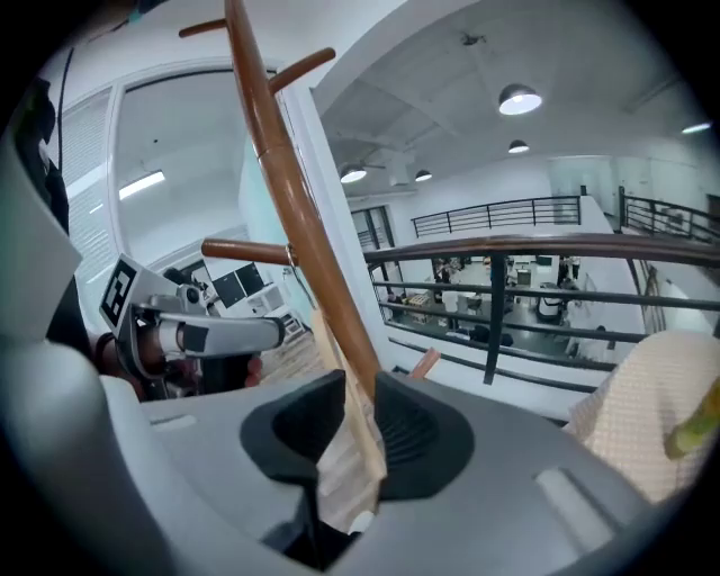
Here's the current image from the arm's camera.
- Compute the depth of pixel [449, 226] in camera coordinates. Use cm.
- 610.6 centimetres.
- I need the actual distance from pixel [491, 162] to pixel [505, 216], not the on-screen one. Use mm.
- 1859 millimetres.
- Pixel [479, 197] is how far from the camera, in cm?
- 474.8 centimetres.
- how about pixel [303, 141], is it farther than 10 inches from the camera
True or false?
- True.
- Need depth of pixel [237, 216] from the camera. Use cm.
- 288.0 centimetres.
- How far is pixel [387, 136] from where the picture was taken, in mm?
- 3622 millimetres.
